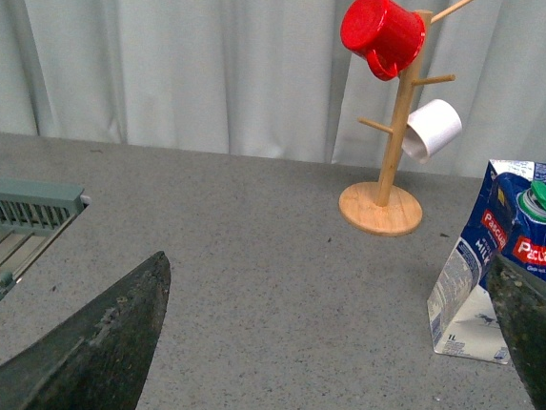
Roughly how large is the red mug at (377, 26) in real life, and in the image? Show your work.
Physical span: about 9.3 cm
Opposite edges: (353, 3), (412, 60)
Span in pixels = sqrt((412 - 353)^2 + (60 - 3)^2) = 82 px
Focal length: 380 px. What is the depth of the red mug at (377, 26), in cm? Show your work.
Distance = focal length * physical span / span in pixels = 380 * 9.3 / 82 = 43.1 cm
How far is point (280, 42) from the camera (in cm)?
62.4
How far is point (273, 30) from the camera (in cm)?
61.5
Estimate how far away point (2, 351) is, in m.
0.375
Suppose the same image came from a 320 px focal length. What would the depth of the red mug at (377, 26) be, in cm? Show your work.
Distance = focal length * physical span / span in pixels = 320 * 9.3 / 82 = 36.3 cm
